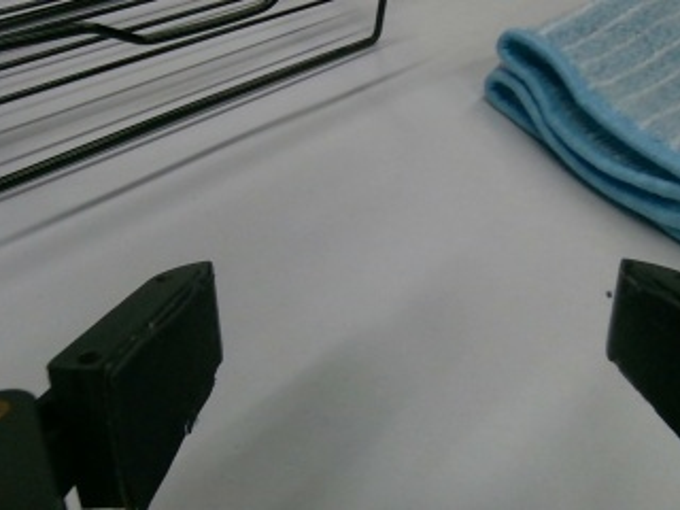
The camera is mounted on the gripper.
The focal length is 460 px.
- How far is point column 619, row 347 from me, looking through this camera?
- around 8.6 centimeters
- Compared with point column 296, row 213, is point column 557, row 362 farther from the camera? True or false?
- false
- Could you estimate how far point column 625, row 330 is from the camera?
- around 8.4 centimeters
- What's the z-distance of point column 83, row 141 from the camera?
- around 19.8 centimeters
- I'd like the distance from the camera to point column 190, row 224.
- around 17.6 centimeters
